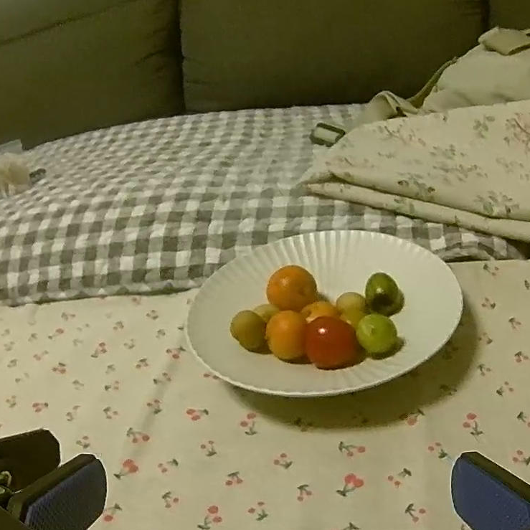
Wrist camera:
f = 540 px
<question>Which direction, right or left, would you tug the green fruit seen at <376, 333> to get it nearer the middle of the image?
(A) left
(B) right</question>
<answer>A</answer>
<question>On which side should I place a label so it sits over the green fruit seen at <376, 333>, left or right?
(A) left
(B) right</question>
<answer>B</answer>
